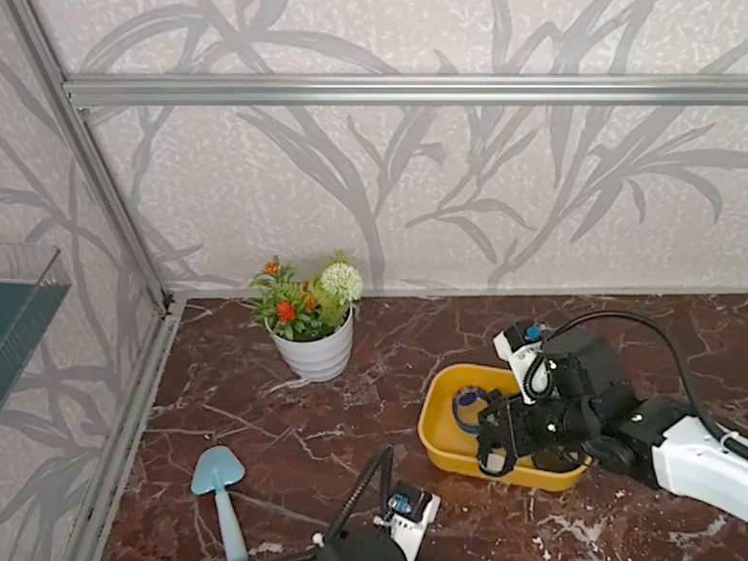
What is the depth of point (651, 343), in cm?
117.8
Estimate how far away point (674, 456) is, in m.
0.607
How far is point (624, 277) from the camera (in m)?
1.259
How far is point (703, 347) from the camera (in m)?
1.165
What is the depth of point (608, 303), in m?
1.225
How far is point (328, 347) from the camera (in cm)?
105.3
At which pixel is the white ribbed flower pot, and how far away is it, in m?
(324, 357), 1.064 m
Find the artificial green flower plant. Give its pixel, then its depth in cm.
(297, 308), 100.5 cm
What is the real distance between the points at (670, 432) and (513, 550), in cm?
37.7
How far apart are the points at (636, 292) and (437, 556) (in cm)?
61.0
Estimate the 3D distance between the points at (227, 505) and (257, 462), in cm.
8.5
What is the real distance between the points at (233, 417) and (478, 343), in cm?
40.2
